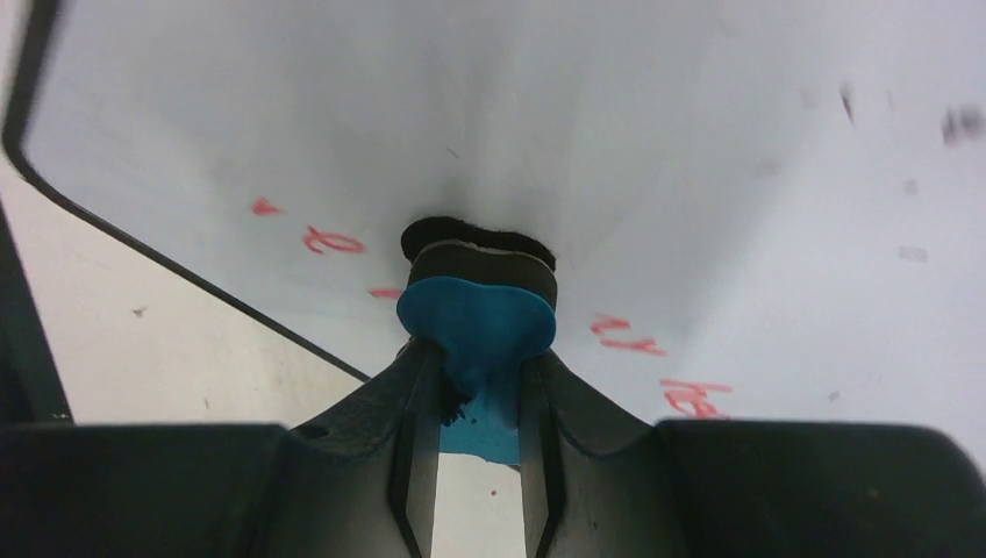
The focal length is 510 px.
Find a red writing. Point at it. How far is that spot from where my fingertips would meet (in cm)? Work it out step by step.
Where the fingertips would meet: pixel (478, 340), depth ≈ 14.9 cm
Red writing: pixel (334, 241), depth ≈ 14.2 cm
Ahead = object depth − fingertip depth = 14.2 − 14.9 = -0.7 cm
Right of the fingertips ≈ -4.1 cm
Down from the fingertips ≈ -2.9 cm
Distance = √(ahead² + right² + down²) = √((-0.7)² + (-4.1)² + (-2.9)²) = 5.1 cm
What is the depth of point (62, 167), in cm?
13.8
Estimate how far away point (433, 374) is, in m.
0.113
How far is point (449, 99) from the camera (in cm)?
10.7
